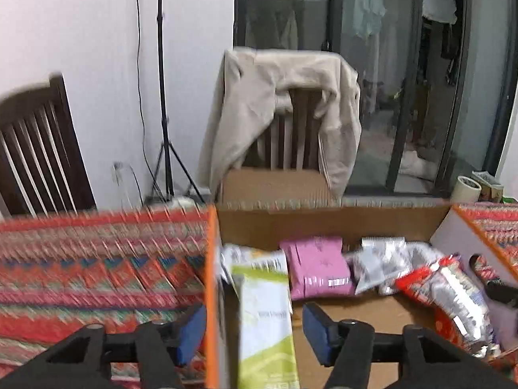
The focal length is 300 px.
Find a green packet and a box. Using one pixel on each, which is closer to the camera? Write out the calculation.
Green packet: at (267, 366), depth ~ 21.1 cm
Box: at (440, 226), depth ~ 36.8 cm
Comparison: 21.1 < 36.8
Closer: green packet
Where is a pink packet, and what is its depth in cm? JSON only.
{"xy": [318, 269], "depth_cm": 31.5}
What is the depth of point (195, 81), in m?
1.412
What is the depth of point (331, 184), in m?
1.118
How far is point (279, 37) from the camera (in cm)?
149.5
